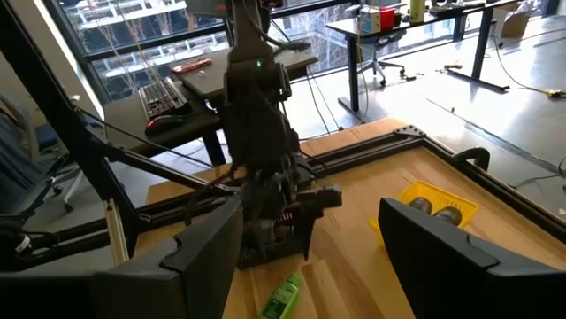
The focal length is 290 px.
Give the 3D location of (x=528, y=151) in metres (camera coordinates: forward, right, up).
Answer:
(1.936, 1.640, 0.049)

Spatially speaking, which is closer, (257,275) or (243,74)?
(243,74)

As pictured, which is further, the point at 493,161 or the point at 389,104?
the point at 389,104

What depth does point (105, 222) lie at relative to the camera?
26.07 inches

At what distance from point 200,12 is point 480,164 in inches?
43.07

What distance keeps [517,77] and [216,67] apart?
3.154 metres

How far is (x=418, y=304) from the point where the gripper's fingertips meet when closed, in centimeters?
4.5

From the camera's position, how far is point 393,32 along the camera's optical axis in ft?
7.142

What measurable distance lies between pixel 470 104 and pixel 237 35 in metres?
2.840

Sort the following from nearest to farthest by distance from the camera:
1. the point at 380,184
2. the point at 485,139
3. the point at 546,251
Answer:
the point at 546,251 → the point at 380,184 → the point at 485,139

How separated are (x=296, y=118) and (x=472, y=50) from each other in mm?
2590

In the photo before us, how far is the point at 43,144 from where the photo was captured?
6.851 feet

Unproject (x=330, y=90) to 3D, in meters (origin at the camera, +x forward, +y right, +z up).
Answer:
(3.355, 0.483, 0.802)

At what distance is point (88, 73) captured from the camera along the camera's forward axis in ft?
10.350

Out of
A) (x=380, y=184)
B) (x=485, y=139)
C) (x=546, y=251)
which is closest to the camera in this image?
(x=546, y=251)

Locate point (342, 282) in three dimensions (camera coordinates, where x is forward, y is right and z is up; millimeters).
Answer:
(461, 87, -199)

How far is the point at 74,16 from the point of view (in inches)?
115.41

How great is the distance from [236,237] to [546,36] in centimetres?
516.2

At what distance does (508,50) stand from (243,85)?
4400 millimetres

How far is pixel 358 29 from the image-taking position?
7.516 ft

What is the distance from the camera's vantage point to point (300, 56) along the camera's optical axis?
1122mm

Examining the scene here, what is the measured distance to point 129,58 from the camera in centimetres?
326.4

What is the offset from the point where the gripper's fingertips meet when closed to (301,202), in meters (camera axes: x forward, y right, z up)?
(0.274, 0.005, -0.039)

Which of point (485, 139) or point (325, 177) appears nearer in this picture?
point (325, 177)

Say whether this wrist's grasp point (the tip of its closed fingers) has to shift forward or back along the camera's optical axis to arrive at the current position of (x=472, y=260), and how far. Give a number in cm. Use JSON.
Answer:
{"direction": "back", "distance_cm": 4.9}

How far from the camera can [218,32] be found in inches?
133.86

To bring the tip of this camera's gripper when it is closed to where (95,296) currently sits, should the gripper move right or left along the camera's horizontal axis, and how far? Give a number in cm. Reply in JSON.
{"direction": "left", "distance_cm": 3.5}
